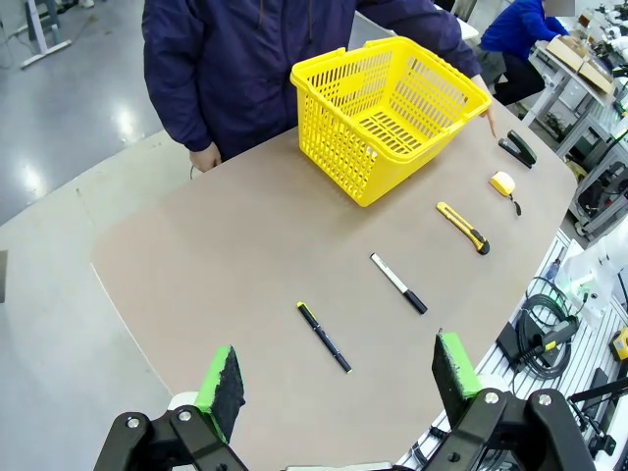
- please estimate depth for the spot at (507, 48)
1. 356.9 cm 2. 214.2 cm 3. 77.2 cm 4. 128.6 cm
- 2
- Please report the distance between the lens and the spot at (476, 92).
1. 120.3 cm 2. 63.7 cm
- 2
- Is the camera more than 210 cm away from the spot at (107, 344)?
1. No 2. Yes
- 1
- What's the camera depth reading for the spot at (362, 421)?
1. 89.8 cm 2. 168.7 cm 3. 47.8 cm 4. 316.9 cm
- 3
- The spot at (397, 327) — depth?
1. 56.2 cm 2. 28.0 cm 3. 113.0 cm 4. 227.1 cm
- 1
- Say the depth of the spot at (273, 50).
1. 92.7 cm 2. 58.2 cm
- 2
